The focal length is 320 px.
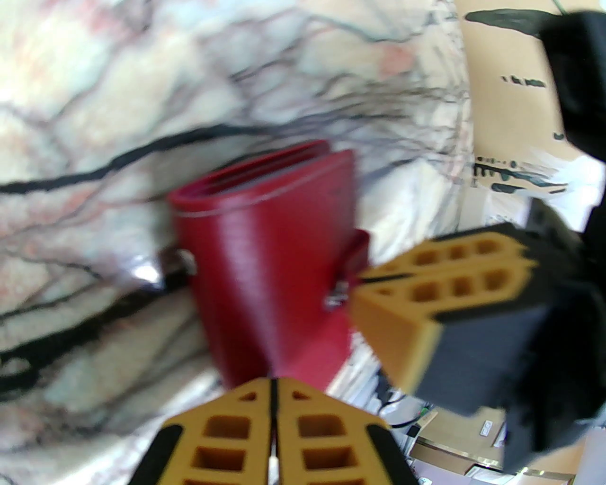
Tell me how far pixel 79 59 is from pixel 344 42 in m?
0.112

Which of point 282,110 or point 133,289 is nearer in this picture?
point 133,289

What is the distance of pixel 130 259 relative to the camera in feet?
0.242

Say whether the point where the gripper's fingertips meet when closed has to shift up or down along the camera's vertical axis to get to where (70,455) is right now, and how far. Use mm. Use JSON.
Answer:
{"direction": "down", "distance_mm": 25}

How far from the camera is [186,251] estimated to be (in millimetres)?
75

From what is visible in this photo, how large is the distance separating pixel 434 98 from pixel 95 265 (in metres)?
0.267

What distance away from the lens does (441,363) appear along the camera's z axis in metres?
0.078

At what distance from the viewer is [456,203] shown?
0.337 m

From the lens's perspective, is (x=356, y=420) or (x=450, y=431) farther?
(x=450, y=431)

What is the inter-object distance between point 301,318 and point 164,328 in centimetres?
4.4

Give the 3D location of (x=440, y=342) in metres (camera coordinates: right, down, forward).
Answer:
(0.046, 0.030, 0.075)

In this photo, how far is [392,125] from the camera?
0.545 ft

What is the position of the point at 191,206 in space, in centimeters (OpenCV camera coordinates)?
(-1.8, -0.6, 6.8)

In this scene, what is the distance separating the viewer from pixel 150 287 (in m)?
0.079

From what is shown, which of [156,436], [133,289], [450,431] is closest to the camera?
[156,436]

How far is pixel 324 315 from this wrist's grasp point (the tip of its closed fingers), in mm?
36

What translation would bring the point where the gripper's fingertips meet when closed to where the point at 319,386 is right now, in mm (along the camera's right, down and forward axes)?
(25, 22, 35)

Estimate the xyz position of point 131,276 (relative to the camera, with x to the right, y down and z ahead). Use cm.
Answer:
(-3.7, 1.1, 7.5)

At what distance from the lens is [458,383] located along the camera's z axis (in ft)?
0.258

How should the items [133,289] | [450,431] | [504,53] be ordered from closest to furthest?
[133,289]
[504,53]
[450,431]

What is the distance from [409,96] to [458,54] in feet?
0.766

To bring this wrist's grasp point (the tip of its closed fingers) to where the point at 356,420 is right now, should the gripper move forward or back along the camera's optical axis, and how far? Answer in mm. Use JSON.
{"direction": "back", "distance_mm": 30}

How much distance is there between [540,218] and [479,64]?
0.418 m

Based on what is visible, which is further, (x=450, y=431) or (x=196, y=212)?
(x=450, y=431)

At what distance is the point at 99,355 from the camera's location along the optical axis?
0.070 m

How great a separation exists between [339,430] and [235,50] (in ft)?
0.352

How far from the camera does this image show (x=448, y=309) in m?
0.077
